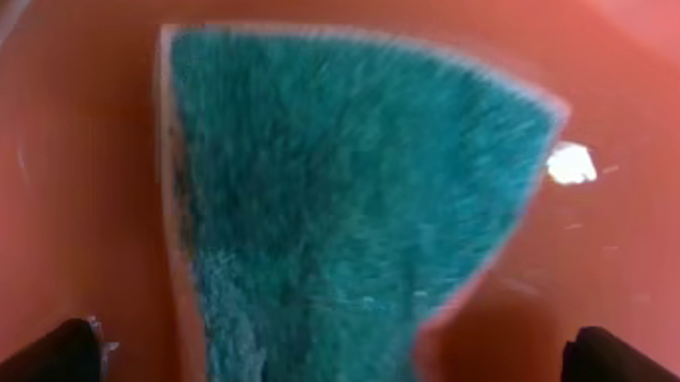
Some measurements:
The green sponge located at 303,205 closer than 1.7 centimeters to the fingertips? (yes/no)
no
